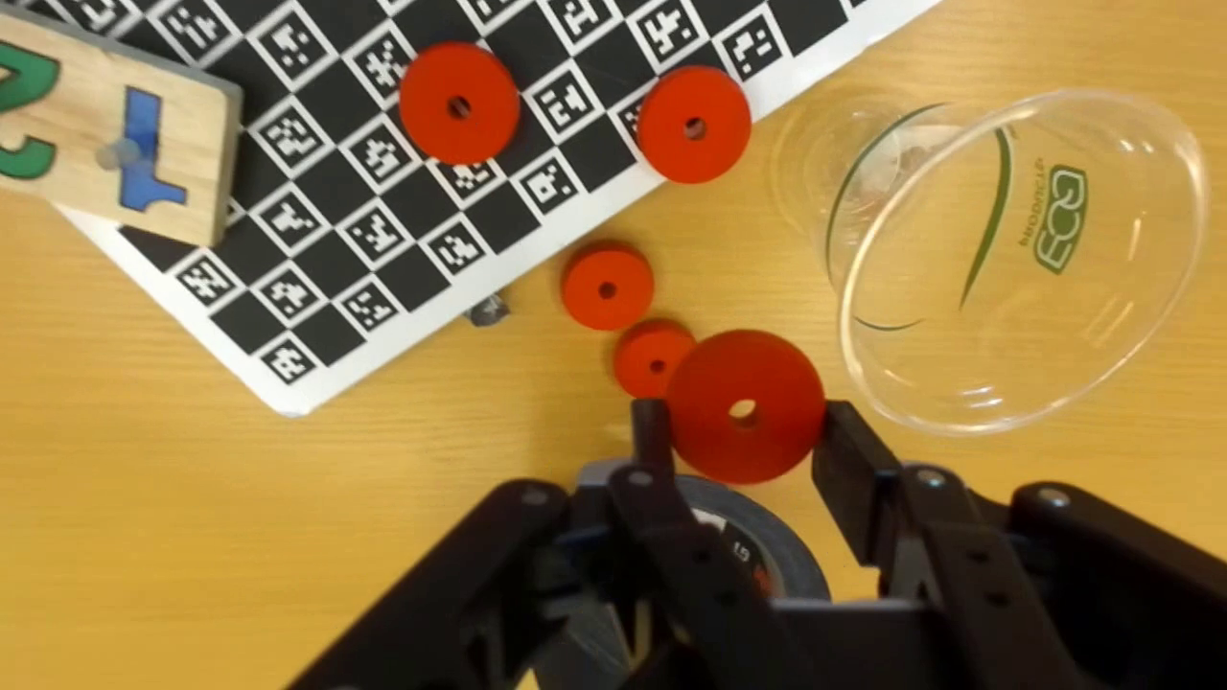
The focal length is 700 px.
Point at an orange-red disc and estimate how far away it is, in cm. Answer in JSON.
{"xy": [743, 367], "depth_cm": 16.4}
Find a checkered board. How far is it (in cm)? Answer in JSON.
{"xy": [377, 236], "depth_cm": 24.6}
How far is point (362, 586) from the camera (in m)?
0.358
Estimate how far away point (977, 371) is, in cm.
32.6
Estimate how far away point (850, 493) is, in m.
0.145
